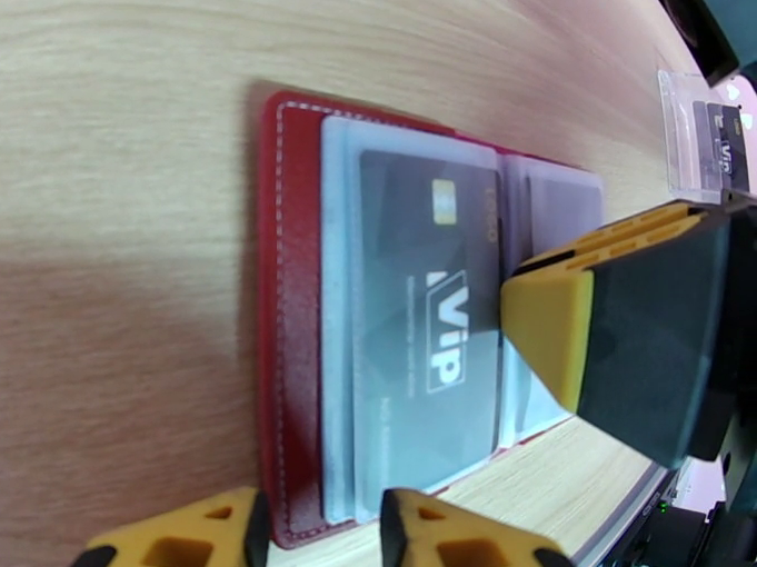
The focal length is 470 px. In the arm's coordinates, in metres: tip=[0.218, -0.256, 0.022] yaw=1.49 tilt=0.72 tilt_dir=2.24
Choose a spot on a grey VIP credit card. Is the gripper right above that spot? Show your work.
Grey VIP credit card: pixel (412, 262)
Where the gripper would land: (302, 488)
Error right in the picture ≈ 0.027 m
Error up in the picture ≈ 0.051 m
Picture right, in the arm's axes = (cos(yaw), sin(yaw)) = (cos(1.49), sin(1.49)) = (0.081, 0.997)
Picture up, in the arm's axes = (-sin(yaw), cos(yaw)) = (-0.997, 0.081)
Move = error right × picture right + error up × picture up = 0.027 × (0.081, 0.997) + 0.051 × (-0.997, 0.081) = (-0.049, 0.031) m
New position = tip + move = (0.218, -0.256) + (-0.049, 0.031) = (0.169, -0.225) m
Distance to move = √((-0.049)² + 0.031²) = 0.058 m
Lined up (within 0.02 m)? 0.058 ≥ 0.02, so no
